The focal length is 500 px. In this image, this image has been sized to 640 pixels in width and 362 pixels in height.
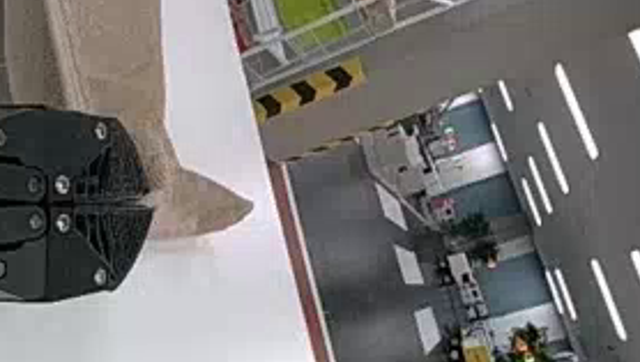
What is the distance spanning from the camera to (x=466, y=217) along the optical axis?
1002.2 centimetres

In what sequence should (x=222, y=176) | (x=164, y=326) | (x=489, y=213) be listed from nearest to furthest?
1. (x=164, y=326)
2. (x=222, y=176)
3. (x=489, y=213)

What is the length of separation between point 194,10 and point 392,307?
16.480 feet

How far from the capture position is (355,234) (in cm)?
487.9

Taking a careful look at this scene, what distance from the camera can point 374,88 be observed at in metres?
2.628

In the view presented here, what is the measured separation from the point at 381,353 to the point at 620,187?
3.375 m

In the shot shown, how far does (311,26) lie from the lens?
171.7cm

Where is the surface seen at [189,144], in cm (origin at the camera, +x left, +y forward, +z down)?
(13.9, 53.4, -3.9)

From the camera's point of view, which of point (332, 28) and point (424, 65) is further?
point (424, 65)

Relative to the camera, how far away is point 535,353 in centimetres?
864.5

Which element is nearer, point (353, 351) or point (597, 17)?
point (597, 17)

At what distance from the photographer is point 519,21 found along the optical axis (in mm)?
2339

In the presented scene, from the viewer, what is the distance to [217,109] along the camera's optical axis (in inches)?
24.73

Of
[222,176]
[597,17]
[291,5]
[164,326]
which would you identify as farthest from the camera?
[597,17]

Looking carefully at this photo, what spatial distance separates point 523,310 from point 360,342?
705.5 cm

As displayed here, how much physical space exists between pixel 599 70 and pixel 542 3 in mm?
3298

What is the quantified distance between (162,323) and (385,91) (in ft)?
7.894

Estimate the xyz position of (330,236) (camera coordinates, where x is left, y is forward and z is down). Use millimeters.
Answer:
(-82, 4038, 450)

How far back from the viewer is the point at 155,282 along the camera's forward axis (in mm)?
406

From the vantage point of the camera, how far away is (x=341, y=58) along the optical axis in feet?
7.922

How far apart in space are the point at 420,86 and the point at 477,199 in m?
7.642

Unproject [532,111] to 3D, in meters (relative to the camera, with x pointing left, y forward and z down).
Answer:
(-3.364, 7.943, -1.088)

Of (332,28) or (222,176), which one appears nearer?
(222,176)
